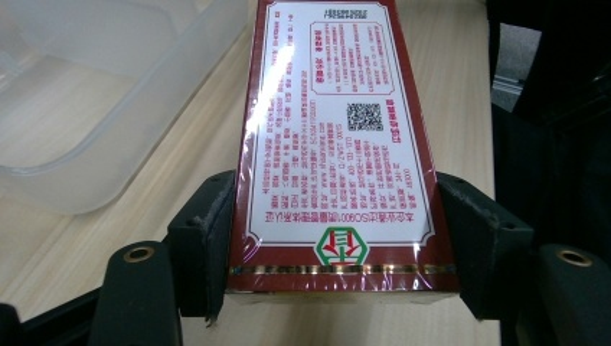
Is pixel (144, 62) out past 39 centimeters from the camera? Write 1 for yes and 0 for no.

0

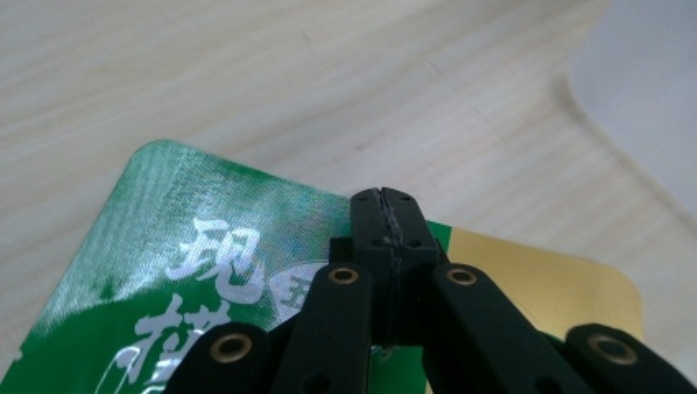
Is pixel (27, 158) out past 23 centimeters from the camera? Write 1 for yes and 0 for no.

0

